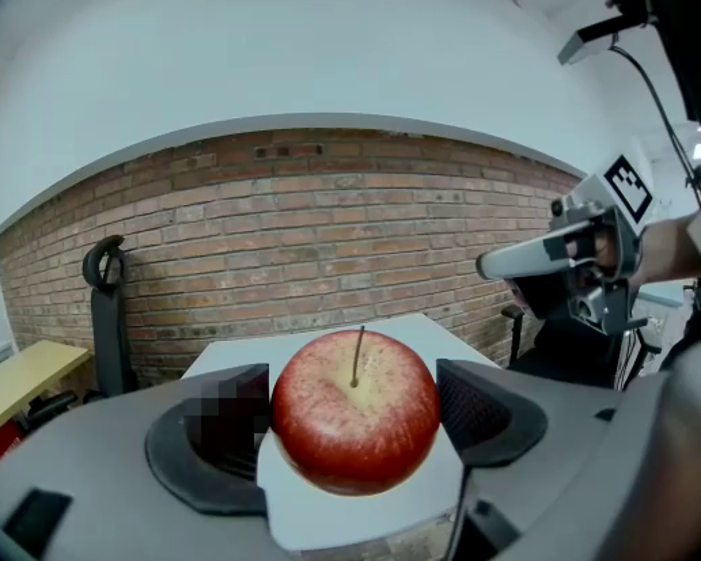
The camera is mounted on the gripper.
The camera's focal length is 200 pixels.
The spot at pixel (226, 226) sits 58.6 cm from the camera.
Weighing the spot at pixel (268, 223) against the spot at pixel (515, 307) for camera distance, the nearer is the spot at pixel (268, 223).
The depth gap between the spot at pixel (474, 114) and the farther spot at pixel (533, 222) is 30.4 cm.
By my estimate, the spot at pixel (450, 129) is 55.4 cm from the camera.
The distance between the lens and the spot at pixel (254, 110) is 41.6 cm.
